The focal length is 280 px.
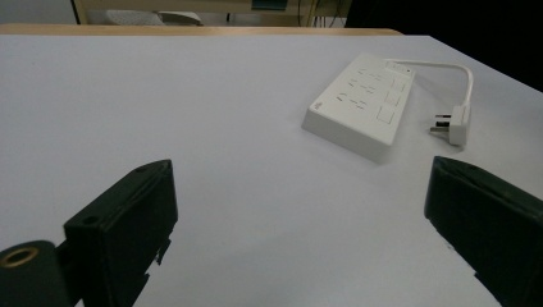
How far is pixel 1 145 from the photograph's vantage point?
201 millimetres

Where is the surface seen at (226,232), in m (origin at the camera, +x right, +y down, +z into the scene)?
(-0.030, 0.052, 0.183)

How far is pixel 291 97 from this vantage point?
0.327 m

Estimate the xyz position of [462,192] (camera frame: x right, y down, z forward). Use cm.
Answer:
(5.2, 1.1, 7.6)

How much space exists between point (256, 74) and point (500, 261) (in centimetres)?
32.3

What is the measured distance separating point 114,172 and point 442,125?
33.7 cm

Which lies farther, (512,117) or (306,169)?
(512,117)

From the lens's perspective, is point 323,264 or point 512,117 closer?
point 323,264

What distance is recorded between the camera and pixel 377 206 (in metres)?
0.223

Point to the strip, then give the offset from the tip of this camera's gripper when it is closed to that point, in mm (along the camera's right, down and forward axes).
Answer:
(363, 106), offset (86, -57, 177)

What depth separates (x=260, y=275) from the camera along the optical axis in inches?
6.50

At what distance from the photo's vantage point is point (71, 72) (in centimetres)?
28.5

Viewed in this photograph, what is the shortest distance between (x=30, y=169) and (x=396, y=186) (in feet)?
0.928

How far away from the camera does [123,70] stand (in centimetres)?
30.4

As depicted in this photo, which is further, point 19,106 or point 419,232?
point 19,106

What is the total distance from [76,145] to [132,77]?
113mm

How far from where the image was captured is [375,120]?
274 millimetres

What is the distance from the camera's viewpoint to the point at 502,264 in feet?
0.216
